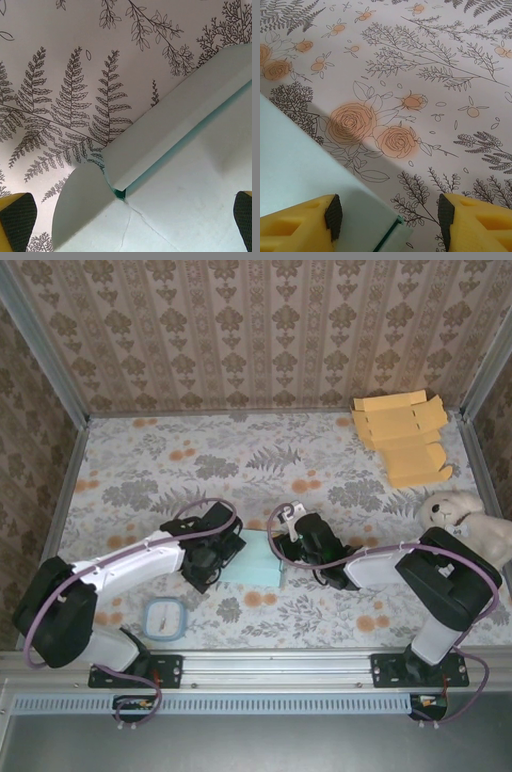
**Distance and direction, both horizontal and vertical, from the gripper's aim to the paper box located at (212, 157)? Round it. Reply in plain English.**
Roughly 4 centimeters to the right and 1 centimeter up.

